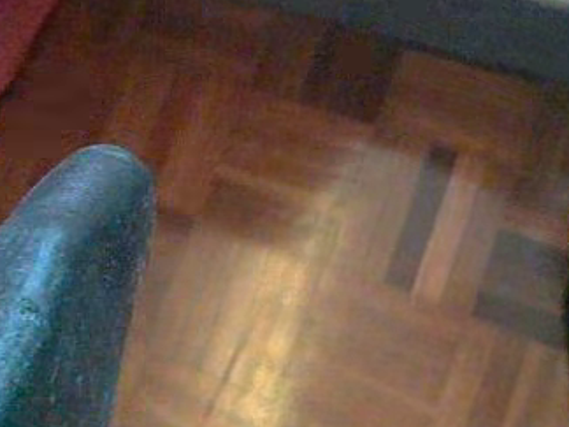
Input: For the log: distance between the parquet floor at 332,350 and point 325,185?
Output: About 14.2 cm, straight-line.
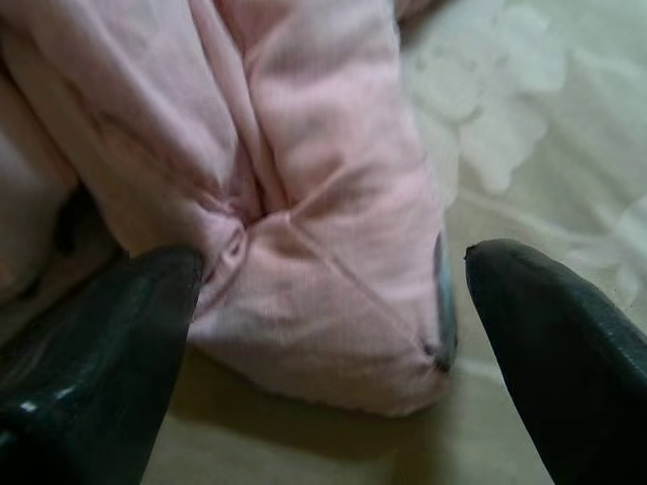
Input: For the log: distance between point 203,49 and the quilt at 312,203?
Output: About 4.3 cm, straight-line.
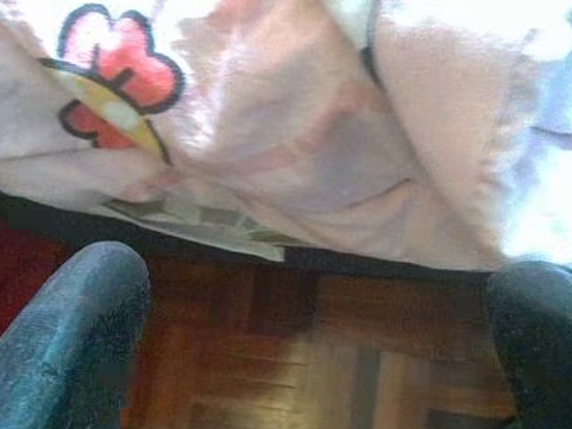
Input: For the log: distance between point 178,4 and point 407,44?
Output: About 11.3 cm, straight-line.
